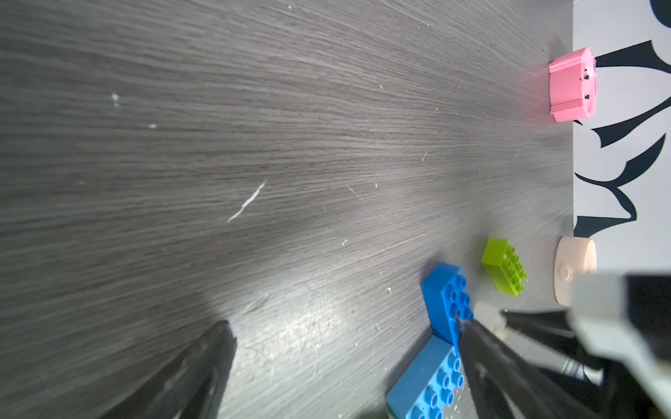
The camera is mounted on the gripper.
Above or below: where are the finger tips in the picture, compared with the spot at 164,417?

above

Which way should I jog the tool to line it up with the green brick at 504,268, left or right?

right

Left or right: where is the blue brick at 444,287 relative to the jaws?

right

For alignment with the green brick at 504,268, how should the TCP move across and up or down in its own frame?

right by 6.4 in, then down by 2.9 in

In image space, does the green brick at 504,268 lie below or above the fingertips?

above

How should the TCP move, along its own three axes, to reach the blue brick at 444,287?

right by 3.0 in, then down by 1.8 in, then forward by 2.6 in

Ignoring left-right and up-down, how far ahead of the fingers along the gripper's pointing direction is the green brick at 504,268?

4.7 in

